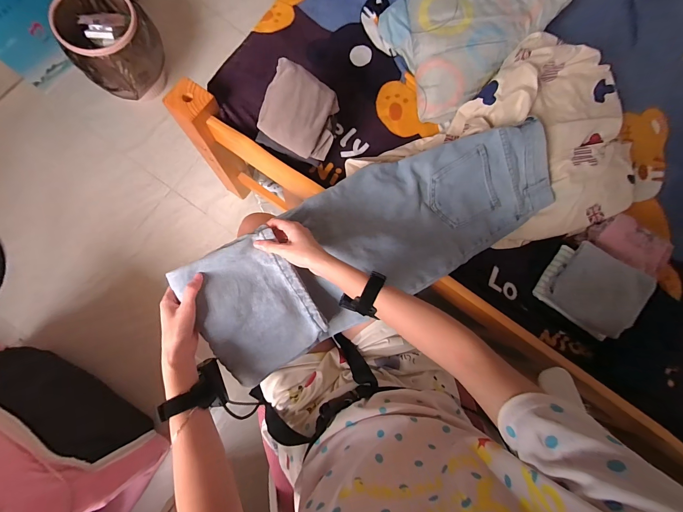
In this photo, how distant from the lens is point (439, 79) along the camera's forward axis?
65.9 centimetres

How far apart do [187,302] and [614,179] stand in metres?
0.850

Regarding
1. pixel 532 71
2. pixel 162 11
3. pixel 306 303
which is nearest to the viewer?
pixel 306 303

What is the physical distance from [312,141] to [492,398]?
0.482 m

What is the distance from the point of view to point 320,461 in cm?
40.1

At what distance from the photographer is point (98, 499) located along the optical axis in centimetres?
61.4

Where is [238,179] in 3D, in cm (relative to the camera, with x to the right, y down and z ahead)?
(-30.2, -22.6, 89.9)

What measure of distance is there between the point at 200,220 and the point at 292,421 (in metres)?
0.751

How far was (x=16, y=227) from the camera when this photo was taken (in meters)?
0.943

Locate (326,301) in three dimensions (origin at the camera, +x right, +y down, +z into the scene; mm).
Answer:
(-27, 82, 550)

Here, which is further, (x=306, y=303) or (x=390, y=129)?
(x=390, y=129)

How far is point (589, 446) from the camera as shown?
231 mm

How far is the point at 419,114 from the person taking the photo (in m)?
0.702

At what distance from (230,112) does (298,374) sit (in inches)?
20.91

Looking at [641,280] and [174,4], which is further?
[174,4]

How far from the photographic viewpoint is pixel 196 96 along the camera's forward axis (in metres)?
0.586

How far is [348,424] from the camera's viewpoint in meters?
0.418

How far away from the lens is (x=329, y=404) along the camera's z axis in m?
0.459

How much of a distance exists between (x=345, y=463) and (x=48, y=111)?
4.414 feet

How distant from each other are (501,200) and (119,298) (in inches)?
43.60

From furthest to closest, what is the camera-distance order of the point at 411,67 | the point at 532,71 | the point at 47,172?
1. the point at 47,172
2. the point at 411,67
3. the point at 532,71

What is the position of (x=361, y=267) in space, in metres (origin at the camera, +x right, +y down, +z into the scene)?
(0.036, 0.021, 0.540)

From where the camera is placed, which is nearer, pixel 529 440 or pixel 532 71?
pixel 529 440
